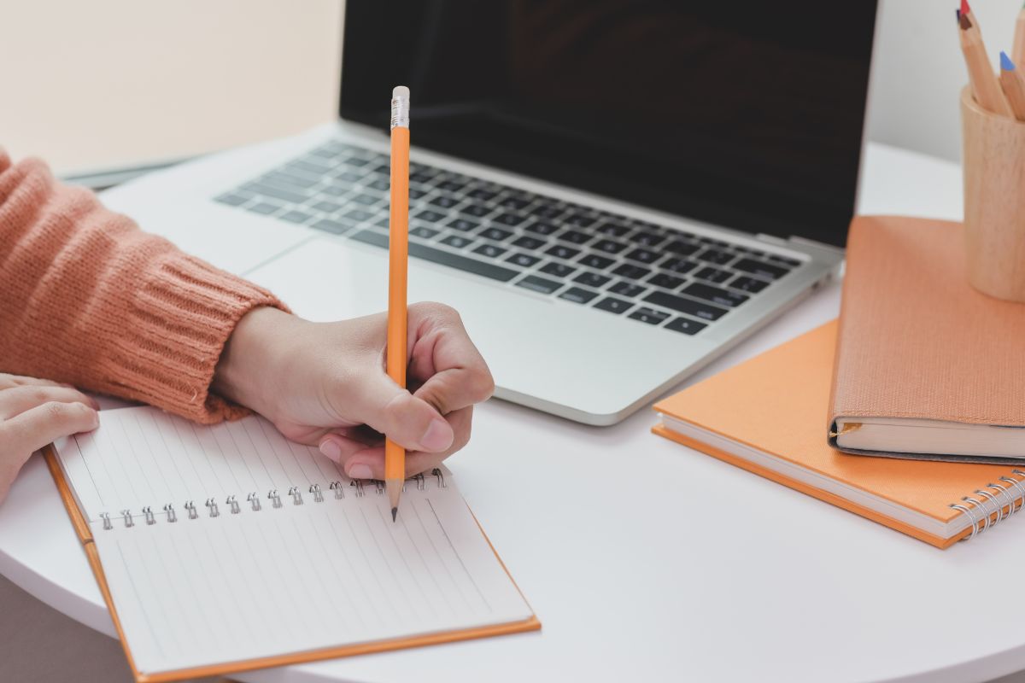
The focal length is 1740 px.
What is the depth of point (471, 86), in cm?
85.7
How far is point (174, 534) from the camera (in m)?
0.561
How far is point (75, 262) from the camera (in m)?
0.654
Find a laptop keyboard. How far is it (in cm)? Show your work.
Pixel: (518, 236)
Edge pixels: (215, 199), (764, 288)
Apparent size = √((764 - 215)² + (288 - 199)²) = 556 px
True size ≈ 24.8 cm
Distance = focal length × true size / apparent size = 1740 × 24.8 / 556 = 77.6 cm
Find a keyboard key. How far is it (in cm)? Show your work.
Pixel: (442, 257)
Edge pixels: (354, 235), (516, 276)
Apparent size = √((516 - 354)² + (276 - 235)²) = 167 px
True size ≈ 7.3 cm
Distance = focal length × true size / apparent size = 1740 × 7.3 / 167 = 76.1 cm
